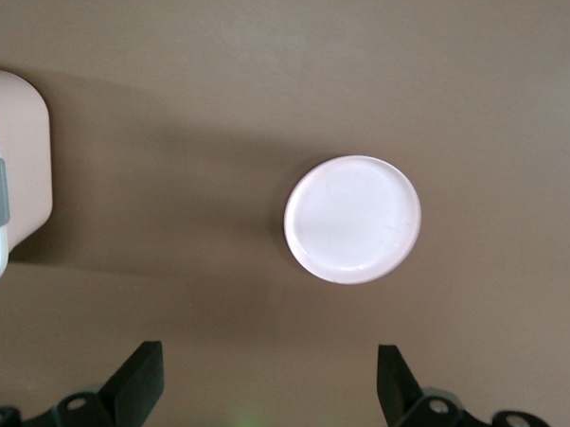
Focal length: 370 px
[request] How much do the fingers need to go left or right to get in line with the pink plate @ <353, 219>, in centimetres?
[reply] Close to 9.2 centimetres to the right.
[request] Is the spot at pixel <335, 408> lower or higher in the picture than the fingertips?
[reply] The spot at pixel <335, 408> is lower in the picture.
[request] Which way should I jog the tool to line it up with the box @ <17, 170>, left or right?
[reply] Left, that's it.
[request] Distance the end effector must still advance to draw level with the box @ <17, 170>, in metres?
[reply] Approx. 0.229 metres.
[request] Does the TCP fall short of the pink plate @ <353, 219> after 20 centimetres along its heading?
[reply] Yep.
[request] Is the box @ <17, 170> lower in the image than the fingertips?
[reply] Nope.
